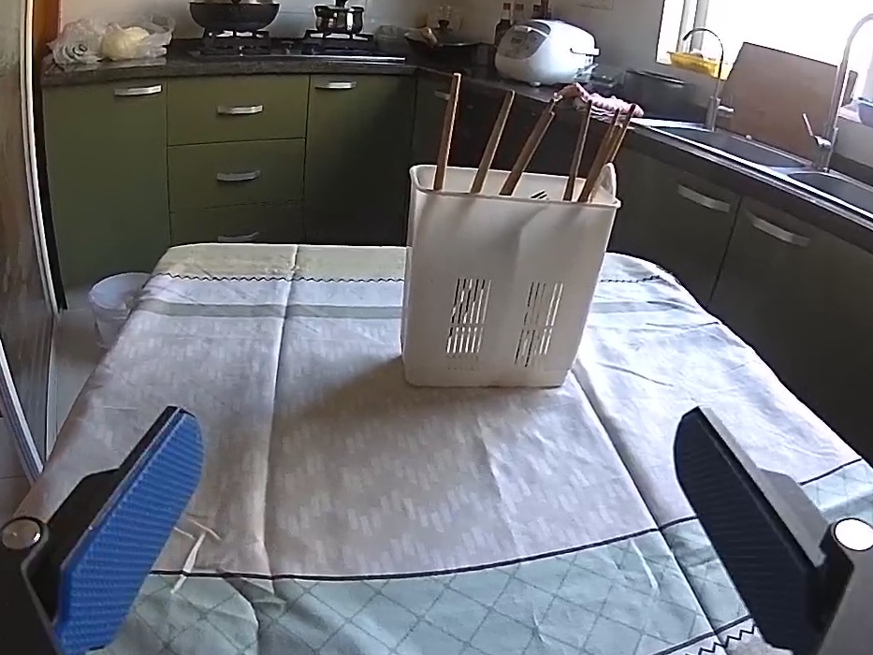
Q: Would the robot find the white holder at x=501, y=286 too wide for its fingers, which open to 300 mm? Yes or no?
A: no
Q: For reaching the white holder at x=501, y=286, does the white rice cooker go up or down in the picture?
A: down
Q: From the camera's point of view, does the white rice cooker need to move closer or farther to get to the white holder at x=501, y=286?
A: closer
